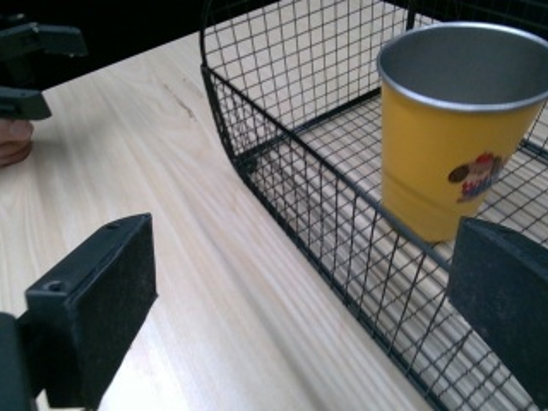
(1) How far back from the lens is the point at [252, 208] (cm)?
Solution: 30.2 cm.
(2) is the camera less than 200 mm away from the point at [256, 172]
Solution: Nope.
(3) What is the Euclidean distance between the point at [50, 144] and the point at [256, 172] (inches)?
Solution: 9.5 in.
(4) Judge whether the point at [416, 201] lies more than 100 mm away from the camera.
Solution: Yep.
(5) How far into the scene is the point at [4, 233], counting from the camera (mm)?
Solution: 315 mm.
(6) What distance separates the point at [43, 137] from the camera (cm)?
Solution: 40.8 cm.
